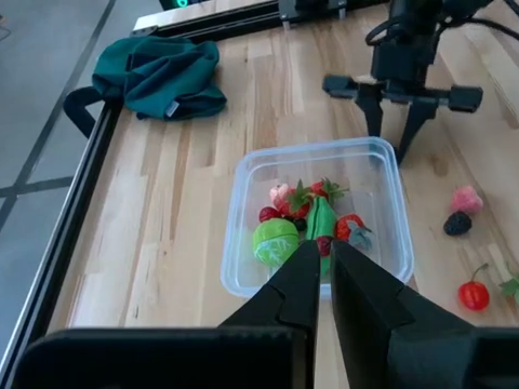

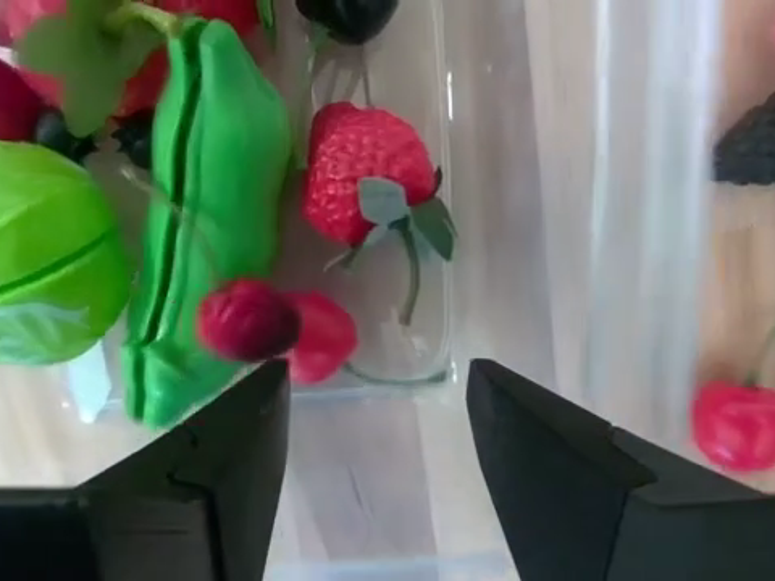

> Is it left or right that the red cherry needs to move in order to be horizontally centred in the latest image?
left
